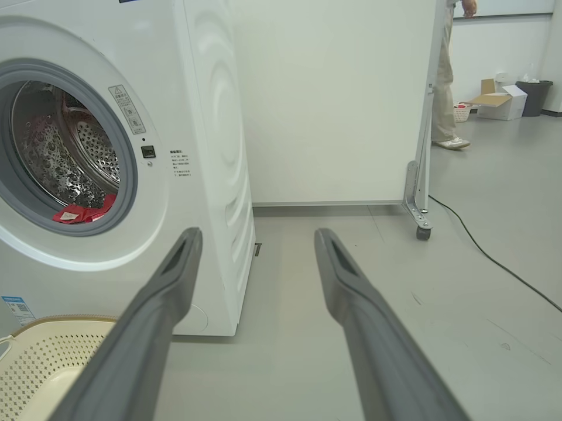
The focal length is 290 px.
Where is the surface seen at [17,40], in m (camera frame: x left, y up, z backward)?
(0.380, 0.249, -0.376)

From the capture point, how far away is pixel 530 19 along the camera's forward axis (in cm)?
235.0

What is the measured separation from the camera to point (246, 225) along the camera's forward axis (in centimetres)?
78.6

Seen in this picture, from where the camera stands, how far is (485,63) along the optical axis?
2.540m

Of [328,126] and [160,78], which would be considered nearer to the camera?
[160,78]

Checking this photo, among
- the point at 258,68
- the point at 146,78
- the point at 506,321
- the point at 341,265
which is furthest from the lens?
the point at 258,68

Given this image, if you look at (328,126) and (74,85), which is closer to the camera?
(74,85)

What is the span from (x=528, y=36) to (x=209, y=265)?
3110mm

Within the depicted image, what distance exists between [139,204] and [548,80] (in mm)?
3124

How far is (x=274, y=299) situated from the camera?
2.436 feet

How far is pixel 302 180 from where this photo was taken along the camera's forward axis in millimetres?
1049

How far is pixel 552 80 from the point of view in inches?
93.45

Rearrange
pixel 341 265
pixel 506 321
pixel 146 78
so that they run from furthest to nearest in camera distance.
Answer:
pixel 506 321, pixel 146 78, pixel 341 265

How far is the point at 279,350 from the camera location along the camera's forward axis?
1.956 ft

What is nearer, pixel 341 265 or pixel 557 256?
pixel 341 265

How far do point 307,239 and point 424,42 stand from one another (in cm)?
65.8

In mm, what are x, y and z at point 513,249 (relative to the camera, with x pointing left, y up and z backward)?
(-685, -117, -906)

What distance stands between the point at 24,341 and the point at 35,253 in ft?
0.587

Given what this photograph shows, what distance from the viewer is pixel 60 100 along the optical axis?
1.793ft

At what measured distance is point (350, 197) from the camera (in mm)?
1074

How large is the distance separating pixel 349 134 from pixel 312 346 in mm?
663

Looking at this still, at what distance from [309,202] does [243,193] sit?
1.175 ft

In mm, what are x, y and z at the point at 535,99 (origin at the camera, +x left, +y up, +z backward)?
(-1976, 862, -2454)
